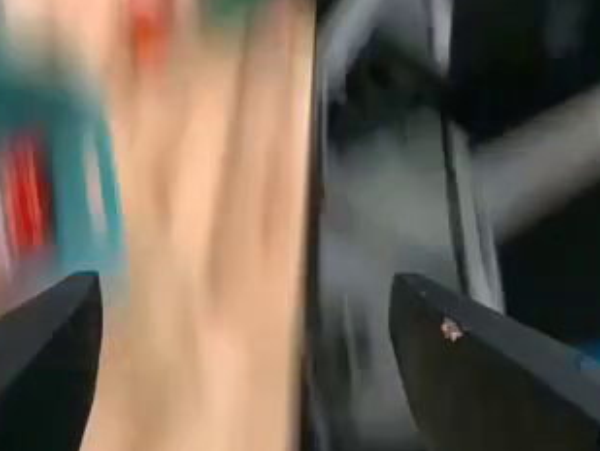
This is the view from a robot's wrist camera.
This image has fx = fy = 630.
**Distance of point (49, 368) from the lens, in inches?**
2.9 inches

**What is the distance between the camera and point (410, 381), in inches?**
4.0 inches

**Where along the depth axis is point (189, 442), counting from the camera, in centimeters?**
41.1 centimeters

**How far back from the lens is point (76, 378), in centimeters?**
8.7 centimeters

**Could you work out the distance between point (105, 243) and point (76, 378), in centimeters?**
27.2 centimeters

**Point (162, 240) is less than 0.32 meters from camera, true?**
no

